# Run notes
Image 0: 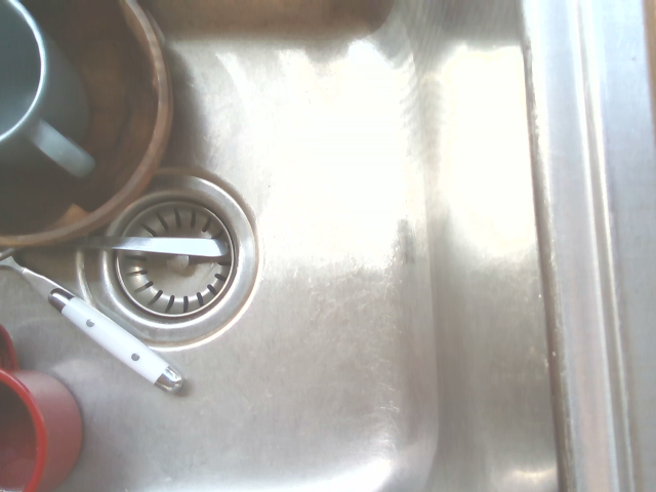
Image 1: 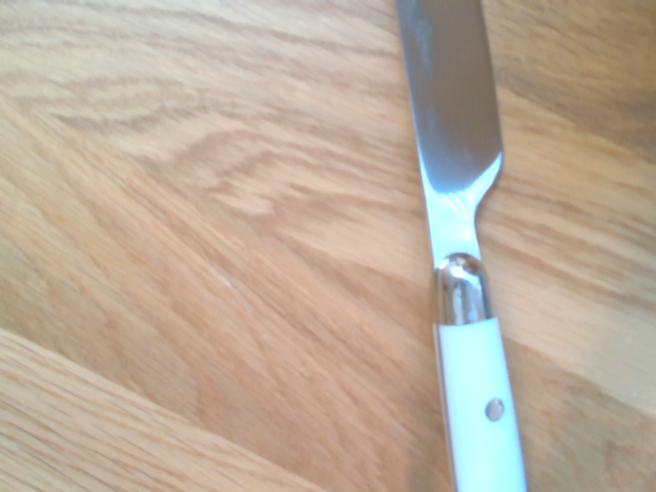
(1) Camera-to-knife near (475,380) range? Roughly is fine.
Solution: about 11 cm
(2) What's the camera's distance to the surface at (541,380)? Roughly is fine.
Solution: about 12 cm
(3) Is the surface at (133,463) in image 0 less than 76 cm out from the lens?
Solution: yes
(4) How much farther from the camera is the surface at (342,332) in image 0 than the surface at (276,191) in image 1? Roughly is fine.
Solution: 27 cm
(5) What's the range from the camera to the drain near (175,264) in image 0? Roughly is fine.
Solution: about 42 cm
